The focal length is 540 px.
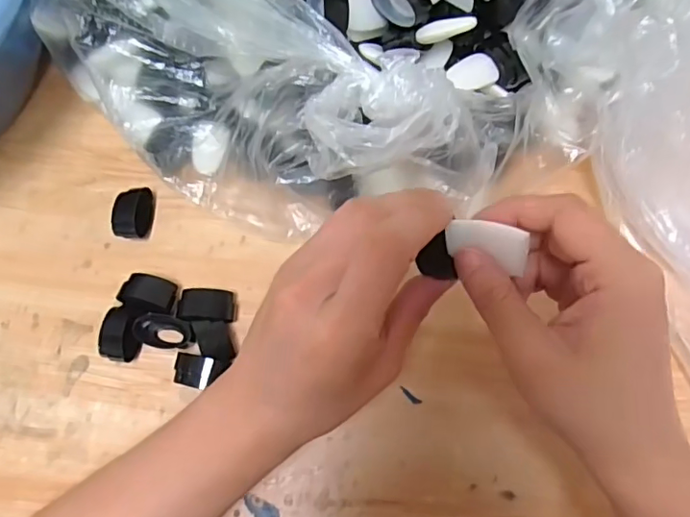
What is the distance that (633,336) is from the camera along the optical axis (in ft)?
0.66

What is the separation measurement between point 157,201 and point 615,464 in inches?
11.82

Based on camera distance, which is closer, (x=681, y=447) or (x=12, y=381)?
(x=681, y=447)

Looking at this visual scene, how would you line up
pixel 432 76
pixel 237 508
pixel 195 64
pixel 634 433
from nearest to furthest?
pixel 634 433
pixel 432 76
pixel 237 508
pixel 195 64

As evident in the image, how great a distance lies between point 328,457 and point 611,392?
0.16 m

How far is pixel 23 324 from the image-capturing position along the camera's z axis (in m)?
0.33

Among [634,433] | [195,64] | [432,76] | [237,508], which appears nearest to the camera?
[634,433]

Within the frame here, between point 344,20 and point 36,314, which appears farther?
point 36,314

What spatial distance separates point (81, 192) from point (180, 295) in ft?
0.36

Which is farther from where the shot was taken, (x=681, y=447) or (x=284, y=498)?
(x=284, y=498)

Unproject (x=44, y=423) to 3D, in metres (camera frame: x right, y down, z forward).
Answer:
(-0.177, 0.097, 0.315)

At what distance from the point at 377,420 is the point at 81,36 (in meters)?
0.29

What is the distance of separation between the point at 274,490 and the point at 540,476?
14.9 centimetres

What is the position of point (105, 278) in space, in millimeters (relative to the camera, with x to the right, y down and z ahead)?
(-154, 13, 344)

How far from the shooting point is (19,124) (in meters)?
0.39

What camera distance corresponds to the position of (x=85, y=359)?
325 mm

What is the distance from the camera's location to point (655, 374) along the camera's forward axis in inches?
8.02

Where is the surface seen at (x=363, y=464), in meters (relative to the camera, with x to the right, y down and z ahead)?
(0.011, 0.117, 0.303)

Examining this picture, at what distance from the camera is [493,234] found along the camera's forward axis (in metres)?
0.23

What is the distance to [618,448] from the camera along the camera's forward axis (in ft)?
0.67

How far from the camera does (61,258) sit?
0.34 meters

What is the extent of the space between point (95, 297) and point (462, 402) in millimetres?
235

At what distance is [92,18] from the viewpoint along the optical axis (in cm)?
32.1
